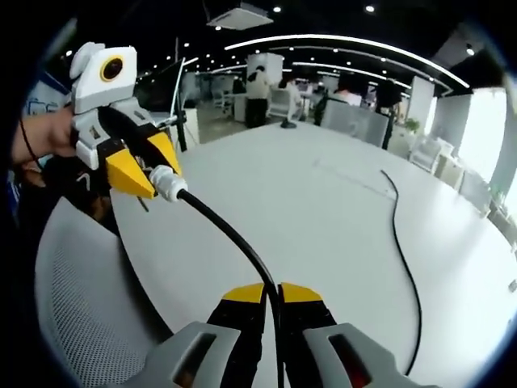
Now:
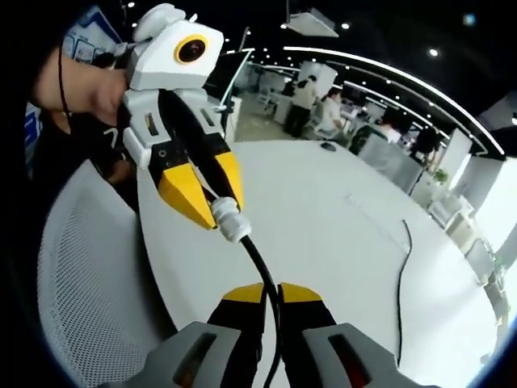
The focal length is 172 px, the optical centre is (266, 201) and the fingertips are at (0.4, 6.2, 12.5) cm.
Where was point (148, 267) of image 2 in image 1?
[135, 278]
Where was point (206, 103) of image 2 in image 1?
[137, 106]
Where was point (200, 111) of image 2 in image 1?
[133, 112]
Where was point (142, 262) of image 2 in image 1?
[129, 275]
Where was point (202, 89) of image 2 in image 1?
[132, 97]
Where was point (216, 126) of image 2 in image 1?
[147, 119]
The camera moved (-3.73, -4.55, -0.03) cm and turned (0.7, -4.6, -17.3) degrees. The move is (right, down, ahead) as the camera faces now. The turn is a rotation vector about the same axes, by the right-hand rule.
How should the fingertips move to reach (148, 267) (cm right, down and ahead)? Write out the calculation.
Same point in image 1: (135, 278)
Lens distortion: too large to triangulate
Estimated depth ≈ 22.9 cm
Right of the camera ≈ -20.4 cm
Down from the camera ≈ 11.3 cm
From the fingertips = (right, down, depth) − fingertips = (-20.4, 11.3, 22.9) − (0.4, 6.2, 12.5) = (-20.8, 5.1, 10.4) cm
Between the fingers? no
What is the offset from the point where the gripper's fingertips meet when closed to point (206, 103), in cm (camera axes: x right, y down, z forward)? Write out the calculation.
Same point in image 1: (137, 106)
Lens distortion: too large to triangulate
Estimated depth ≈ 14.1 cm
Right of the camera ≈ -5.9 cm
Down from the camera ≈ -9.7 cm
From the fingertips = (right, down, depth) − fingertips = (-5.9, -9.7, 14.1) − (0.4, 6.2, 12.5) = (-6.3, -15.9, 1.6) cm
Between the fingers? no
